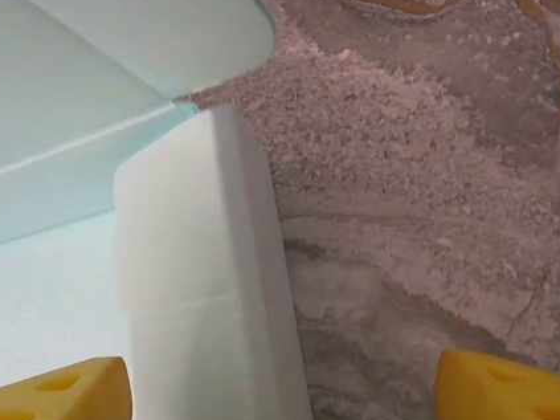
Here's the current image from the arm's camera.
Does the box located at (11, 64) appear on the right-hand side relative to the gripper?
Answer: No
fingertips to the box located at (11, 64), forward component along the gripper's pointing direction only in mm? Use a full sentence.
Answer: Looking down the gripper's axis, the fingertips are behind the box located at (11, 64) by 17 millimeters.
Tell me the up/down offset of the box located at (11, 64) relative to the end effector's line of sight in the wrist image. In mm, please. Use a full sentence.
Answer: The TCP, moving up or down in the tool frame to center on the box located at (11, 64), needs to go 53 millimeters up.
